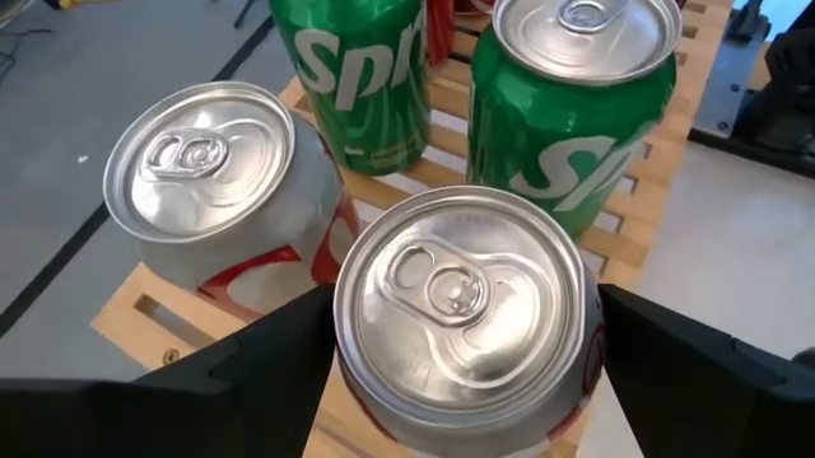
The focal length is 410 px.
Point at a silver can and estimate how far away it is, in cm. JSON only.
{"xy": [465, 305], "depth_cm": 8.7}
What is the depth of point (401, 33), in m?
0.157
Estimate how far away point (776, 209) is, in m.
0.384
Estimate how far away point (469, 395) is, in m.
0.081
